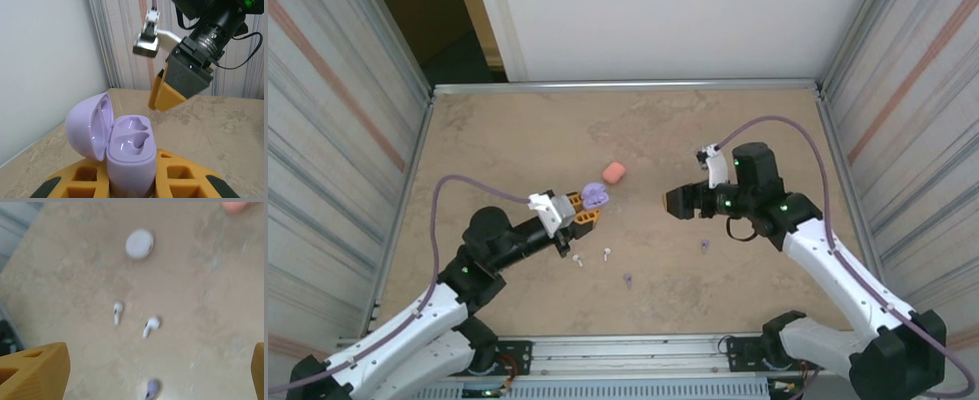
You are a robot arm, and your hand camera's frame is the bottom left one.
Prompt: Say whether the arm needs to shift left or right to align with the earbuds located at x=150, y=326. Format: JSON
Response: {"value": "left"}

Prompt: How far does the hand have to reach forward to get level with the earbuds located at x=150, y=326, in cm? Format: JSON
Response: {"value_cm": 19.2}

